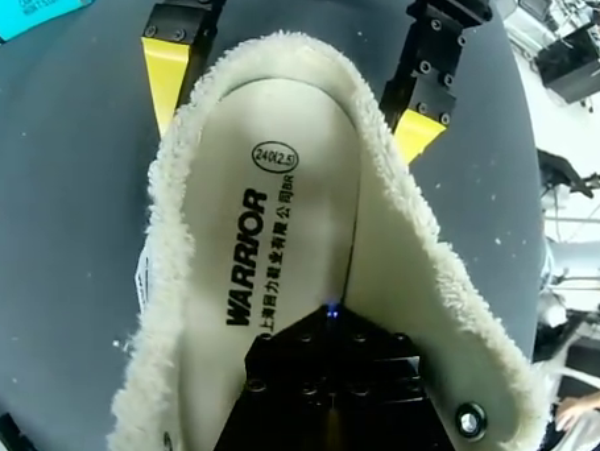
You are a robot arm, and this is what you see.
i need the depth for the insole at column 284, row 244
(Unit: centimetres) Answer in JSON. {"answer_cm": 10.0}
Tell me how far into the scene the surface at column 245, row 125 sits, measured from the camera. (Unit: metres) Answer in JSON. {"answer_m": 0.098}
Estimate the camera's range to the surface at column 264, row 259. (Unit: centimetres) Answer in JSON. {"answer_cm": 9.9}
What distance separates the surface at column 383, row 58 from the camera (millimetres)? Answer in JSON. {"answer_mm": 143}
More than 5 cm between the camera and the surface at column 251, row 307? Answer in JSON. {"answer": true}
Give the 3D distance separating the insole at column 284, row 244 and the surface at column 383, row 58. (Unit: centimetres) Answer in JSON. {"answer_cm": 12.9}
